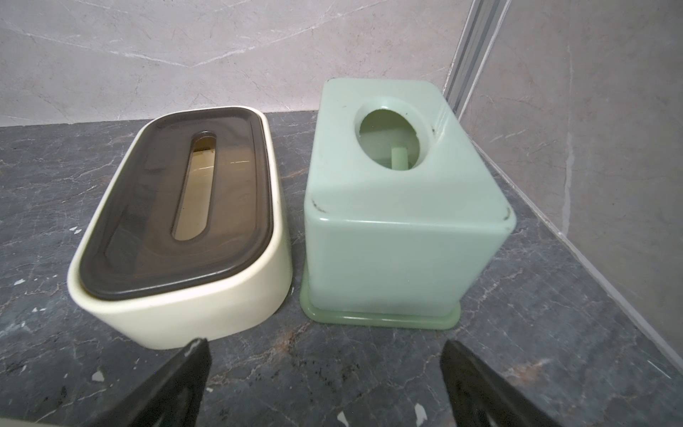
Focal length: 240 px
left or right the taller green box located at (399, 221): Right
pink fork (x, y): Pink fork not found
